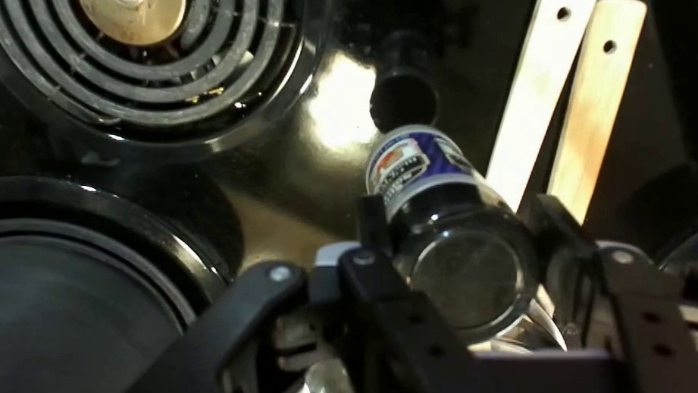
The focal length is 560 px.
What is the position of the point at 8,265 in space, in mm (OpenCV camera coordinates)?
(-176, 36, 293)

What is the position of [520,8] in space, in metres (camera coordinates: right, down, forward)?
(0.085, -0.093, 0.271)

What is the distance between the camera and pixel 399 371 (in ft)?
0.286

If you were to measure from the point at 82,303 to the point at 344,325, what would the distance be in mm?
218

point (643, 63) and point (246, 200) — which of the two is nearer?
point (643, 63)

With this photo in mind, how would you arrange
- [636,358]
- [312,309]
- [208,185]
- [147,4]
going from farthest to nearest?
1. [208,185]
2. [147,4]
3. [312,309]
4. [636,358]

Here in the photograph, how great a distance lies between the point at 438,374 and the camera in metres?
0.082

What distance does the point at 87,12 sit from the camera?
10.58 inches

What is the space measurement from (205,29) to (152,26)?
25 mm

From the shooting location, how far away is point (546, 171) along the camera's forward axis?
0.307m

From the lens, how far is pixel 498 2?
0.270 metres

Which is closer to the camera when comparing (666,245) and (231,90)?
(231,90)

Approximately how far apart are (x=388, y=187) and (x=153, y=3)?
161 mm

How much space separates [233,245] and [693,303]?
0.872 feet

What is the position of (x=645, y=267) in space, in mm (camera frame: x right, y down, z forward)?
(65, 16, 121)

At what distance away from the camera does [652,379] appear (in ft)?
0.259

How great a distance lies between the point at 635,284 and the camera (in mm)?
112

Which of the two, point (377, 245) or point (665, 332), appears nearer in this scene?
point (665, 332)

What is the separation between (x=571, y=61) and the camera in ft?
0.893

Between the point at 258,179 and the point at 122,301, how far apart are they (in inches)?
3.89

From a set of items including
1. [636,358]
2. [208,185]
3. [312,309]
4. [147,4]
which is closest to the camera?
[636,358]

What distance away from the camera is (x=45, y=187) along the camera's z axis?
0.321 metres

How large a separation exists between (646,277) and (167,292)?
281 millimetres
